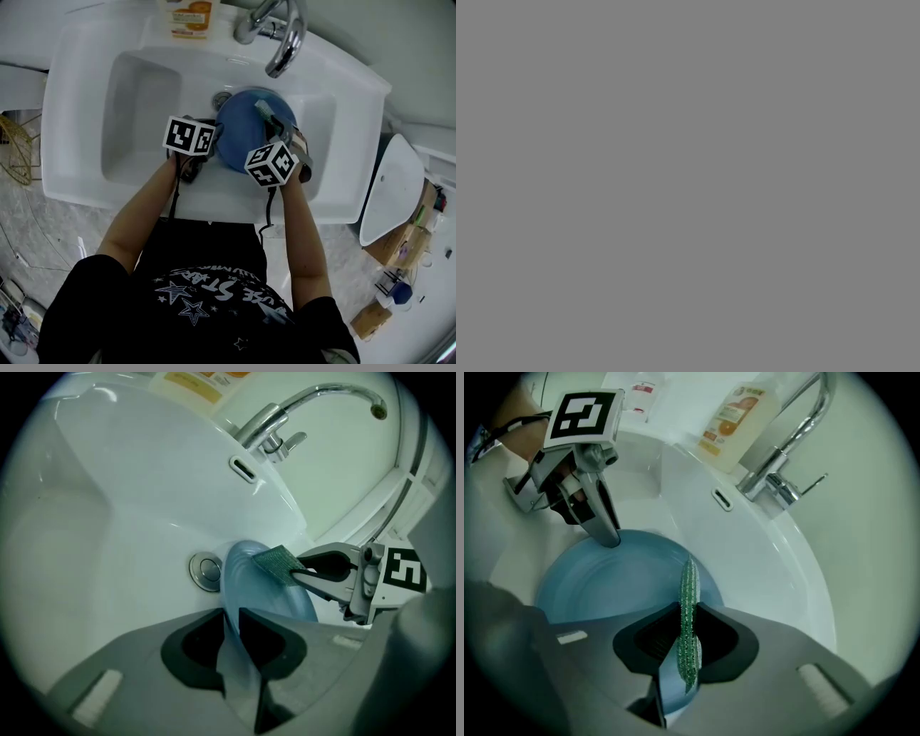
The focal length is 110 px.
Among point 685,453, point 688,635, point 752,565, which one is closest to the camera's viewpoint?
point 688,635

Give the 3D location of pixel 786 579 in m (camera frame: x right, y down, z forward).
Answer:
(0.132, 0.039, 0.120)

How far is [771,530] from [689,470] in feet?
0.655

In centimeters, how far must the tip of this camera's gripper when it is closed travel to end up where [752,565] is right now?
11.0

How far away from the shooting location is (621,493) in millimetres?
210

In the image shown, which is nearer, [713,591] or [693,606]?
[693,606]

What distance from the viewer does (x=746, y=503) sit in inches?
6.09

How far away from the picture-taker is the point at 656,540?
170 mm

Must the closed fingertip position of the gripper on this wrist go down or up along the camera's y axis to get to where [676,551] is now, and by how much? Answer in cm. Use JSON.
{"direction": "up", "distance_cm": 5.2}

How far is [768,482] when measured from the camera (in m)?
0.141

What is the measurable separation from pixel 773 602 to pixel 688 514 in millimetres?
216

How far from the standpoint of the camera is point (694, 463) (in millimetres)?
189

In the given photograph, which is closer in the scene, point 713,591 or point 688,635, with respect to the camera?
point 688,635

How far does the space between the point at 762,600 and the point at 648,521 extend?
0.251 meters

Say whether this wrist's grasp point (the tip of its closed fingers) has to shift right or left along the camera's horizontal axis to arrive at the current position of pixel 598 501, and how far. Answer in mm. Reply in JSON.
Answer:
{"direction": "left", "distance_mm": 86}

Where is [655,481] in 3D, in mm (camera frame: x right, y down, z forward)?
(-102, -203, 268)

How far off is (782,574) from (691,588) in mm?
128

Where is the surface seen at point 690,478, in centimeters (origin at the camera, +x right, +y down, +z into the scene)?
(-0.2, -15.5, 20.0)

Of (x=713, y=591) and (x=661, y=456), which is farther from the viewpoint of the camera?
(x=661, y=456)

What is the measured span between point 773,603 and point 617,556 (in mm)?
237

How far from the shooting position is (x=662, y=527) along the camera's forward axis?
0.221m

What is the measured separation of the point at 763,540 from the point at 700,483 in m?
0.155

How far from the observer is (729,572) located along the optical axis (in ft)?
0.553

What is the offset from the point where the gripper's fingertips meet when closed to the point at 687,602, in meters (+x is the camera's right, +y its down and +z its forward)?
(0.003, -0.003, -0.005)

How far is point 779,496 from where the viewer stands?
13.5 centimetres

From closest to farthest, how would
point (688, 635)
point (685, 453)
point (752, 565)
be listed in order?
point (688, 635) → point (752, 565) → point (685, 453)

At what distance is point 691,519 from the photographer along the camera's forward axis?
0.209 meters
